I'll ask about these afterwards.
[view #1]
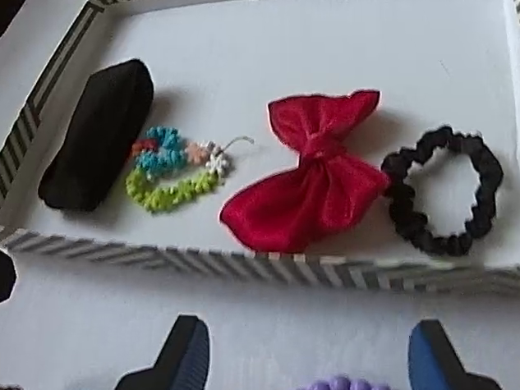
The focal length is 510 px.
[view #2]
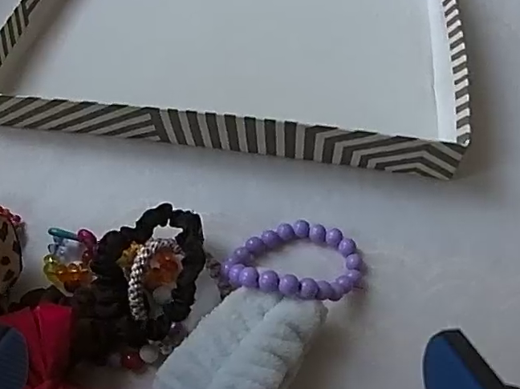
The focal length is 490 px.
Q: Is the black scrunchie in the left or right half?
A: left
